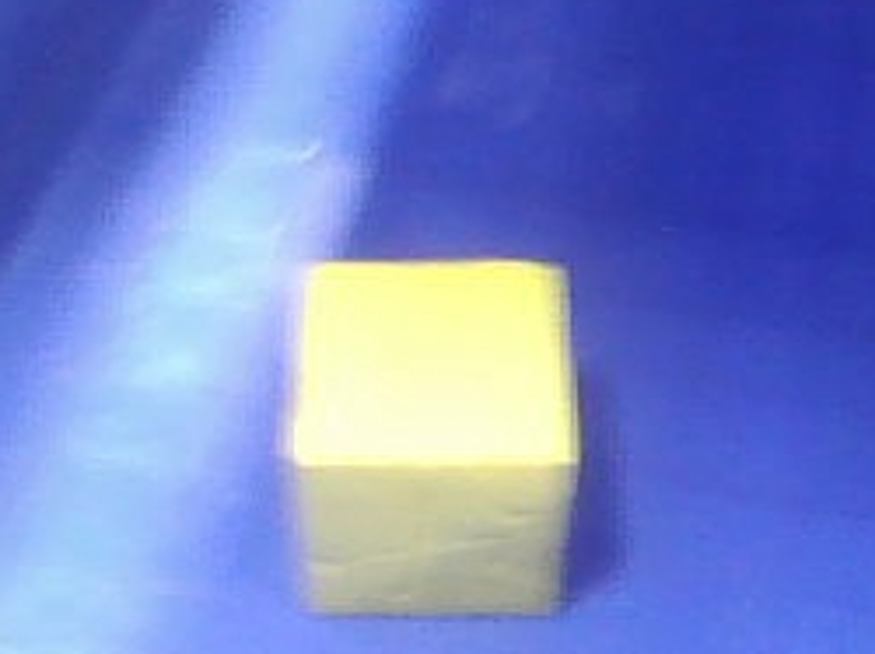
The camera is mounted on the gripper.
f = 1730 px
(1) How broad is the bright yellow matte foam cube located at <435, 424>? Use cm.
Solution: I'd estimate 5.9 cm.
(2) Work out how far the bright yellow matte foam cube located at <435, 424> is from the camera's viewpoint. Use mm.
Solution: Its depth is about 355 mm.
